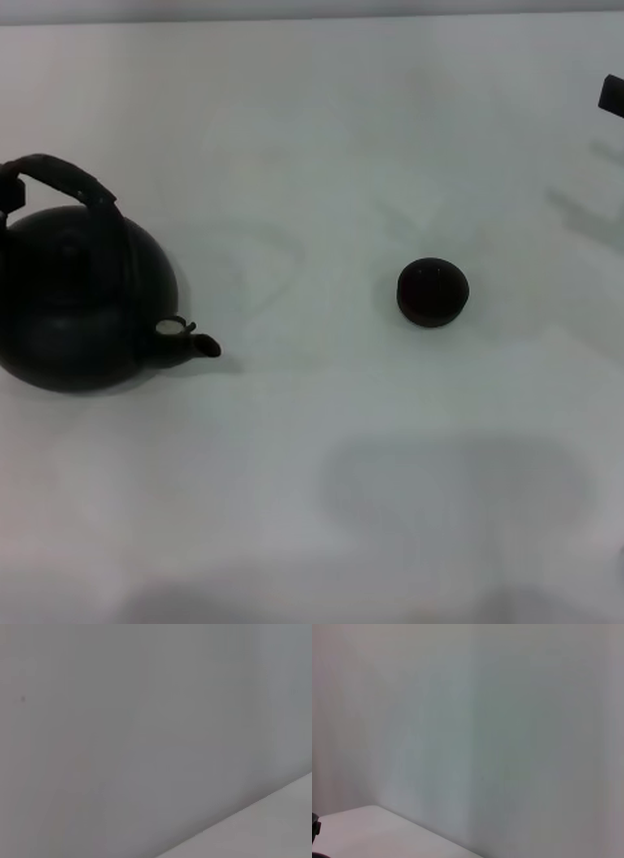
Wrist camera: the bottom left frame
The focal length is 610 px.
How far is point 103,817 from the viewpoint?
0.499m

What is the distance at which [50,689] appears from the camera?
0.442 m

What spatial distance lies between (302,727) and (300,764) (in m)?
0.041

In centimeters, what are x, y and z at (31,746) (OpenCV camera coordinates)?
(-8.8, 0.4, 44.3)

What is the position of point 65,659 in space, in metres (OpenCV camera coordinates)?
(-0.065, -0.059, 0.444)

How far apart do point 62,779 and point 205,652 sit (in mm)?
167

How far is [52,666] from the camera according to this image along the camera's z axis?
438 mm

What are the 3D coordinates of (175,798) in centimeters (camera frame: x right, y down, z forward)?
(1.7, 5.1, 54.4)

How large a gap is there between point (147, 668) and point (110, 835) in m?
0.139

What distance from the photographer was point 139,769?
51.1cm

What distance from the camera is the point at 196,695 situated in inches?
20.99

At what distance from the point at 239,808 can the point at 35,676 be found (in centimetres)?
26.3

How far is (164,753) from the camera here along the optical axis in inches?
20.65

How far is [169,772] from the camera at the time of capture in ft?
1.747

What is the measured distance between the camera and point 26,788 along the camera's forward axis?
449 millimetres

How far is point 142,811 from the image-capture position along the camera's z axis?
523 millimetres

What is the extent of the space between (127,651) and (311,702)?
0.250 metres

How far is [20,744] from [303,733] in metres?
0.324
